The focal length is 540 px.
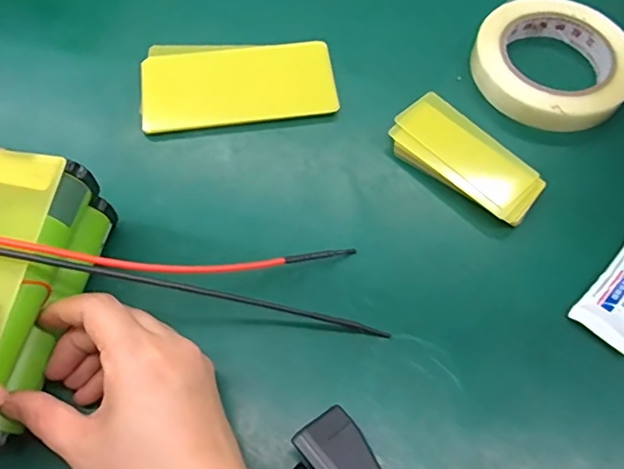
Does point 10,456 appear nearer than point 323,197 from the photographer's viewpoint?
Yes

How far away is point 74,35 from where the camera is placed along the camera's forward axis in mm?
430

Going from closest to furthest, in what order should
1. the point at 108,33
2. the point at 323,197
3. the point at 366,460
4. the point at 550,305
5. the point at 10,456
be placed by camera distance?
the point at 366,460 → the point at 10,456 → the point at 550,305 → the point at 323,197 → the point at 108,33

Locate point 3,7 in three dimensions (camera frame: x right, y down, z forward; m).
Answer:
(-0.254, -0.187, 0.442)

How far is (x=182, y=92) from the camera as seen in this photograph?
1.301 feet

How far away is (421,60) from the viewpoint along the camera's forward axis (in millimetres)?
416

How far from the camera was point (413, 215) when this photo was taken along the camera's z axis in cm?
35.9

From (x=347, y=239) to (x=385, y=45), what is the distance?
0.175 m

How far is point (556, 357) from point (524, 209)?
0.309 ft

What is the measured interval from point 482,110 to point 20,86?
35.2 cm

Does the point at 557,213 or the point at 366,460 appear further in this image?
the point at 557,213

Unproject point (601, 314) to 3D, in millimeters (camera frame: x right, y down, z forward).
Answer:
(170, 47, 316)

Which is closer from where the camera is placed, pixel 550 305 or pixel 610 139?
pixel 550 305

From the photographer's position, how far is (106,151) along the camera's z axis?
0.376m

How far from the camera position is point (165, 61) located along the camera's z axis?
1.345 feet

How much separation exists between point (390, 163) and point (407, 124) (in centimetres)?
3.0

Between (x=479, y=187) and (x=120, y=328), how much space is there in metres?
0.238

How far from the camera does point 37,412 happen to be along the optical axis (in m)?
0.252

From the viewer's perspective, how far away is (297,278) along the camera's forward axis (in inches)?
13.07

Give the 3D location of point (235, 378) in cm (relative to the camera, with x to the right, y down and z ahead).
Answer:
(-4.4, 8.3, 30.7)

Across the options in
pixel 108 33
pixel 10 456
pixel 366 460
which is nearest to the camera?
pixel 366 460

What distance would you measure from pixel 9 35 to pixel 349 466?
41.4 cm

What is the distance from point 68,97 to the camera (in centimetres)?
40.3
